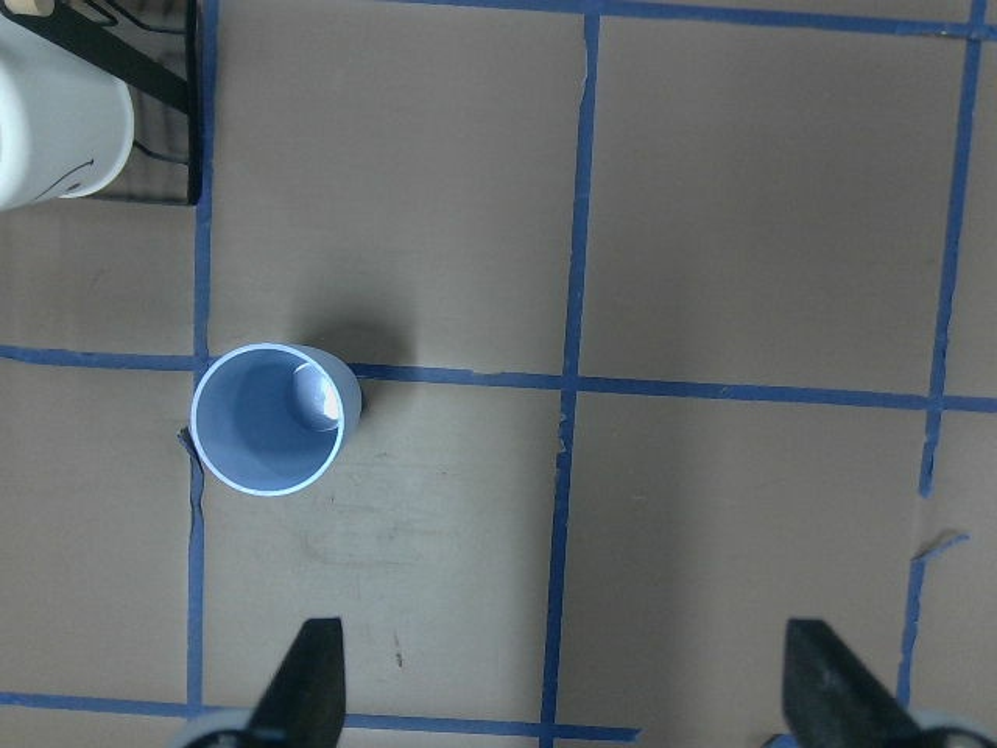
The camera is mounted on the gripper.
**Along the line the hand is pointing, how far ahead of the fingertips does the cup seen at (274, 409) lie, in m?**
0.304m

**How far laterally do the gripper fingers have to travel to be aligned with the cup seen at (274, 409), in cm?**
left: 16.1cm

